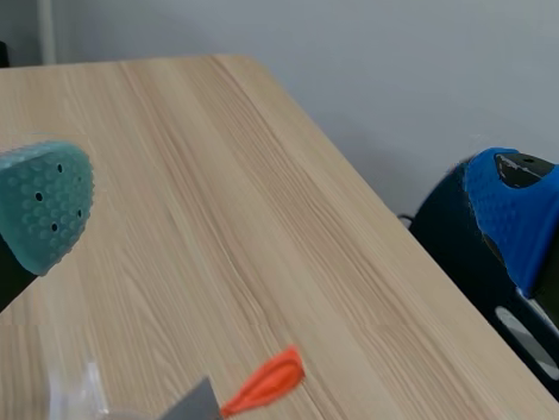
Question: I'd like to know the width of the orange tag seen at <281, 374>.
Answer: 1.7 cm

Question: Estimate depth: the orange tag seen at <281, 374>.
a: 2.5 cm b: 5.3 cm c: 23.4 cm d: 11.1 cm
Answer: c

